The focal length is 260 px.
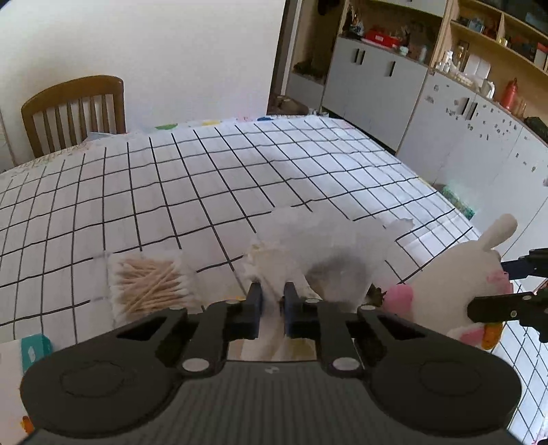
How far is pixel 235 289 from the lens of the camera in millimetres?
211

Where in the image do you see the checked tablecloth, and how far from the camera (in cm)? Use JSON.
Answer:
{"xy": [205, 178], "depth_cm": 31.1}

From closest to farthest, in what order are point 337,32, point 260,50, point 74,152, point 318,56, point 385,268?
point 385,268 < point 74,152 < point 260,50 < point 337,32 < point 318,56

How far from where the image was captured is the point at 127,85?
2.591 feet

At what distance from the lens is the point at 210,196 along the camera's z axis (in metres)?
0.290

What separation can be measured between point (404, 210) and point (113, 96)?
0.905 m

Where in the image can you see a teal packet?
[34,348]

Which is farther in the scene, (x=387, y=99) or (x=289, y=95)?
(x=289, y=95)

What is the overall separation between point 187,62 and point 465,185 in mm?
1880

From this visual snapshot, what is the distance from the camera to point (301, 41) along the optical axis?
92.04 inches

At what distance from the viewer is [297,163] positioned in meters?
0.369

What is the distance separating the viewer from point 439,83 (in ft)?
4.396

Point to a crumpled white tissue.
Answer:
[328, 246]

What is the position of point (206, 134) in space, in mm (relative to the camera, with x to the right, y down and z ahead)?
(-108, -155, 394)

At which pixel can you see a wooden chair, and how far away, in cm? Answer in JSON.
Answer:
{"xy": [75, 109], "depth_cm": 67.6}

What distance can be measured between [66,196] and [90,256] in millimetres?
118

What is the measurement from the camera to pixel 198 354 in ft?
0.210

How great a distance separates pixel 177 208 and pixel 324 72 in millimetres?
2702

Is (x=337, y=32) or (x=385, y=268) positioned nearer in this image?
(x=385, y=268)

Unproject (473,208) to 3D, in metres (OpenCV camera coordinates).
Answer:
(1.463, -0.144, 1.434)

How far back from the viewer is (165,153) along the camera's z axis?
338 millimetres
